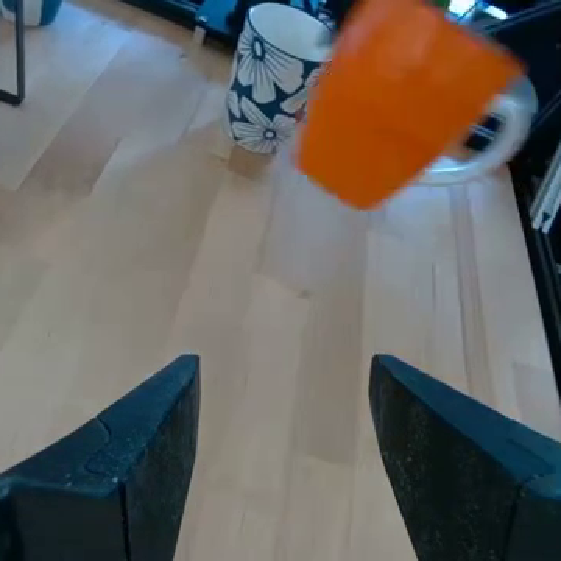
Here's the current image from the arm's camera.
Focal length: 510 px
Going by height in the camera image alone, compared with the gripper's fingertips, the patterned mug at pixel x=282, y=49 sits higher.
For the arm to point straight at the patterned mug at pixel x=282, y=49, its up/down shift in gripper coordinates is 9.7 cm up.
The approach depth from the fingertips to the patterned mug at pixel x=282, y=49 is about 35.2 cm.
